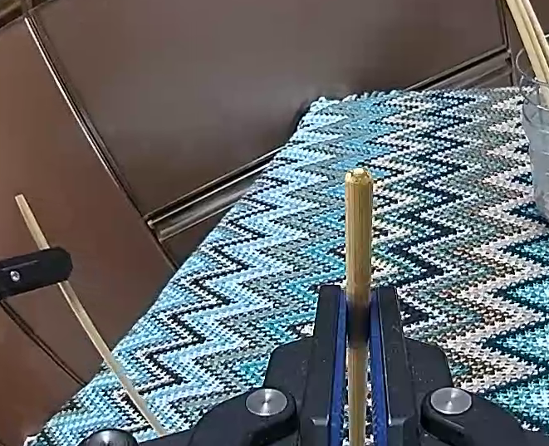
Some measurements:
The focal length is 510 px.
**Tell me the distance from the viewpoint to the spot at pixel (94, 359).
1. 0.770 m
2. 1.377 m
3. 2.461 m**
1

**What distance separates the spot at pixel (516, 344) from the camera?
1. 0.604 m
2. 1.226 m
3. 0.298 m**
3

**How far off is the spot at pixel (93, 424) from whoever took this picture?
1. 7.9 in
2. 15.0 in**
2

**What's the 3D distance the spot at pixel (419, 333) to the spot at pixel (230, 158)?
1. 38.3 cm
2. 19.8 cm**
1

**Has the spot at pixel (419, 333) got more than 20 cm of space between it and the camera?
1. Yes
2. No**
1

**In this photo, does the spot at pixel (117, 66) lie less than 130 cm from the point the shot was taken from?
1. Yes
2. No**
1

